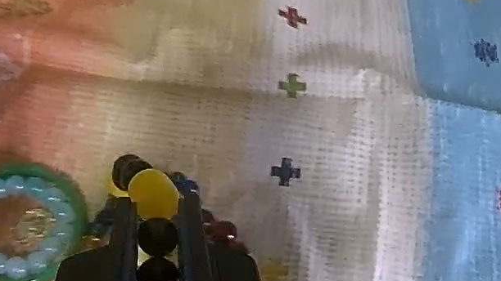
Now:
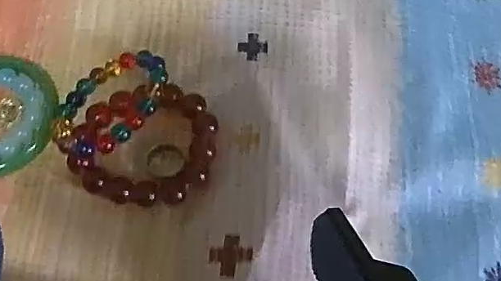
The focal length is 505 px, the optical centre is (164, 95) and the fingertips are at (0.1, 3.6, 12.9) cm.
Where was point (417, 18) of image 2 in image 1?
[449, 144]
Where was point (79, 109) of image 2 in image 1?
[109, 228]
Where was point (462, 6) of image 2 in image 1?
[494, 128]
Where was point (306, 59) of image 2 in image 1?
[337, 187]
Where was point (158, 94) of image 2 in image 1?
[190, 220]
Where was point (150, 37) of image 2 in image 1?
[182, 157]
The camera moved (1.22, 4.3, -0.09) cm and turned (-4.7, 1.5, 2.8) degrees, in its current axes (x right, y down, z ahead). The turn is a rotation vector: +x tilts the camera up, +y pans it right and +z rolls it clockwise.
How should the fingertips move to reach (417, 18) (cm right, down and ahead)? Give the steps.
In image 1: (449, 144)
Lens distortion: too large to triangulate
Depth ≈ 26.4 cm
Right of the camera ≈ 14.6 cm
Down from the camera ≈ -4.5 cm
From the fingertips = (right, down, depth) - fingertips = (14.6, -4.5, 26.4) - (0.1, 3.6, 12.9) = (14.5, -8.1, 13.5) cm
Between the fingers? no
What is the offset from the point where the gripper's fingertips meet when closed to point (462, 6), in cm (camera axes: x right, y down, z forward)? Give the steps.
In image 1: (494, 128)
Lens distortion: too large to triangulate
Depth ≈ 26.7 cm
Right of the camera ≈ 18.3 cm
Down from the camera ≈ -5.5 cm
From the fingertips = (right, down, depth) - fingertips = (18.3, -5.5, 26.7) - (0.1, 3.6, 12.9) = (18.2, -9.1, 13.8) cm
Between the fingers? no
